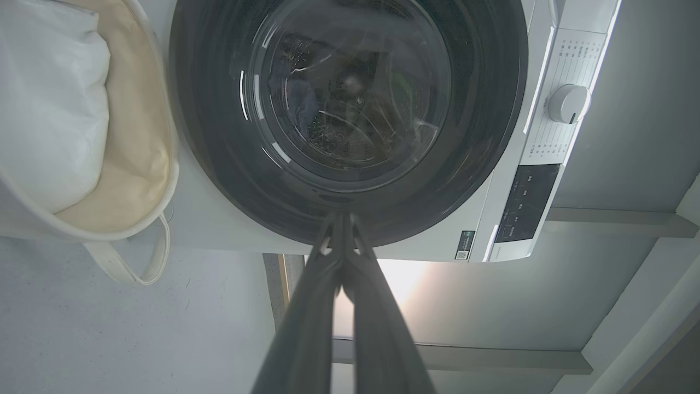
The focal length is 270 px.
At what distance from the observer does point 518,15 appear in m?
0.29

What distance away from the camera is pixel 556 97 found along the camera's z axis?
0.34 m

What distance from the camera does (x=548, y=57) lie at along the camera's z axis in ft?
1.05
